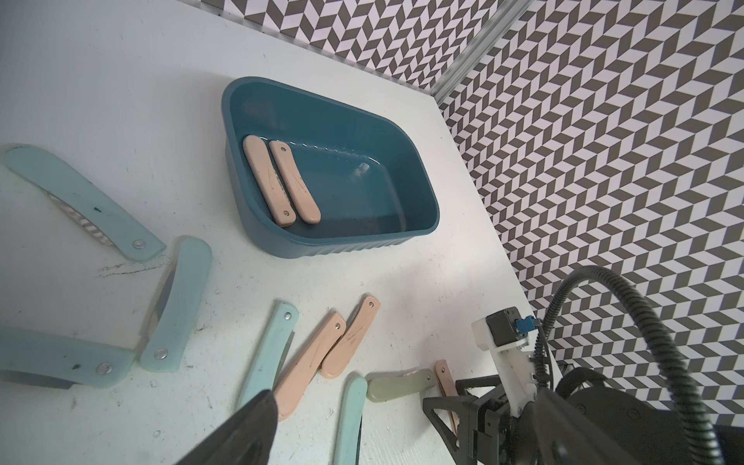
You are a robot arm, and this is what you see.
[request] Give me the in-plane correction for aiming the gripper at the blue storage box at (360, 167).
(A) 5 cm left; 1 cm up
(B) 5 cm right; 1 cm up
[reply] A
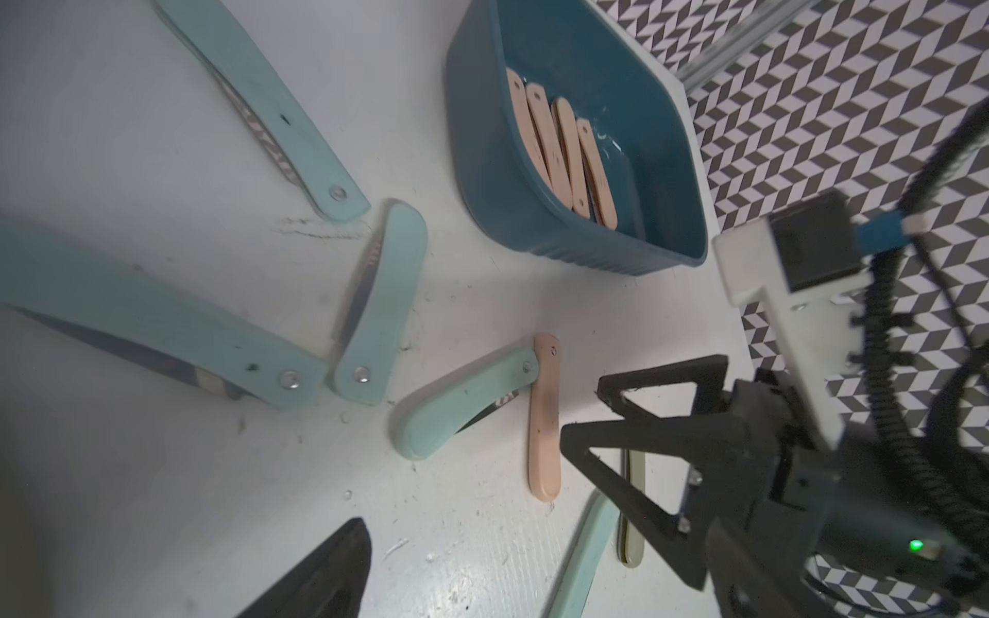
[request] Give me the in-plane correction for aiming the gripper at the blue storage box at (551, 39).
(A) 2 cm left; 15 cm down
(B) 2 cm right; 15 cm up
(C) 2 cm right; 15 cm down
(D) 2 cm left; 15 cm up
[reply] B
